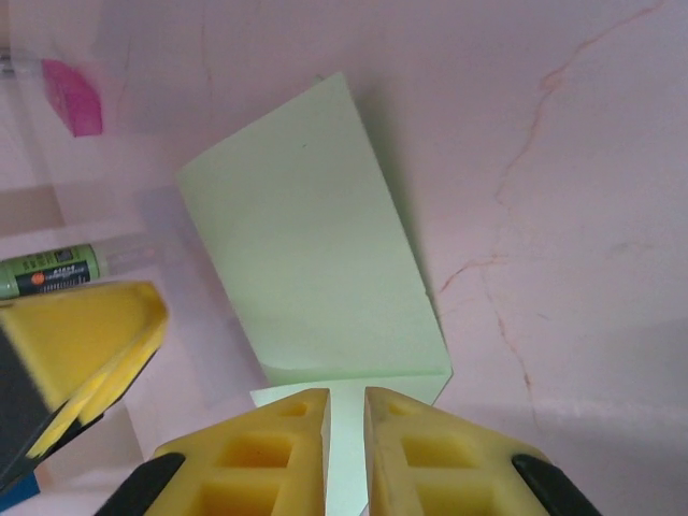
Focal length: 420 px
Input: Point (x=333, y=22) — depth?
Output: It's roughly 13.5 centimetres from the lens.
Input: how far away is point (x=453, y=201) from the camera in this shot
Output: That's 11.9 centimetres.
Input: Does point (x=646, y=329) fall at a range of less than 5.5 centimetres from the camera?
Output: no
